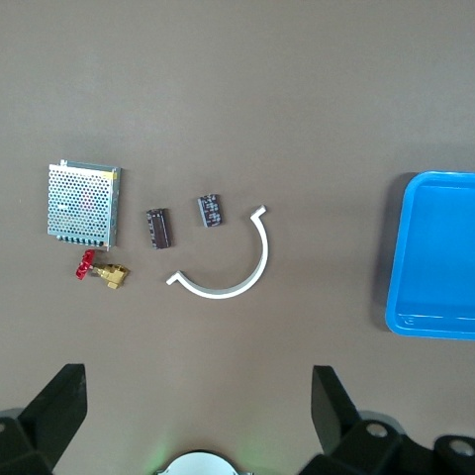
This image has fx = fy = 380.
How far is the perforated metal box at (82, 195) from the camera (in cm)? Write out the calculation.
Physical size ≈ 12.4 cm
Edges: (79, 244), (85, 164)
Apparent size = sqrt((85 - 79)^2 + (244 - 164)^2) = 80 px
Depth = focal length * physical size / apparent size = 380 * 12.4 / 80 = 58.9 cm
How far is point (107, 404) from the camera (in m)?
0.707
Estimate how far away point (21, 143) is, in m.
0.607
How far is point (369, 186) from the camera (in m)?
0.598
